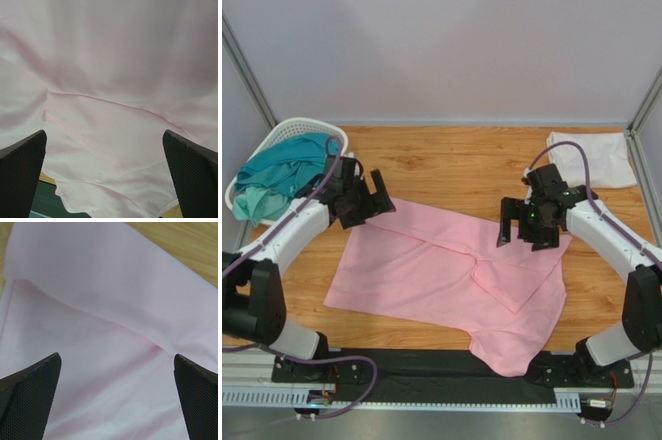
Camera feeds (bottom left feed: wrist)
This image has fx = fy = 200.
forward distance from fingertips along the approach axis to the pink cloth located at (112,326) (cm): 8.6
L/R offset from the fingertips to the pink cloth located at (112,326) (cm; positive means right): -0.6
